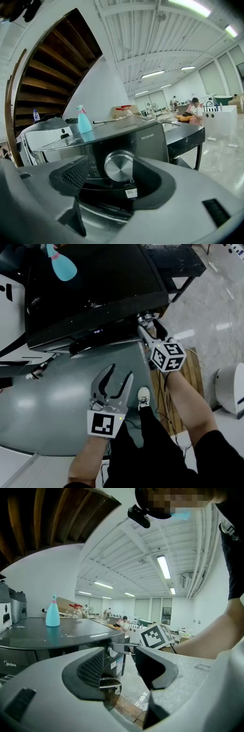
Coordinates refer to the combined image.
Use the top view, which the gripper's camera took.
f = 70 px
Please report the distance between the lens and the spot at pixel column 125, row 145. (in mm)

141

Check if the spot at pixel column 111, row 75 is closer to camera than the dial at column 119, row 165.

No.

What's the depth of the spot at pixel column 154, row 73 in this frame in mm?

3014

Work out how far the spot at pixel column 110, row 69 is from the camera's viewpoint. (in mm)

1574

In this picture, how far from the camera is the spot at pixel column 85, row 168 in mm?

76

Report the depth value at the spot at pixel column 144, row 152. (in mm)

140

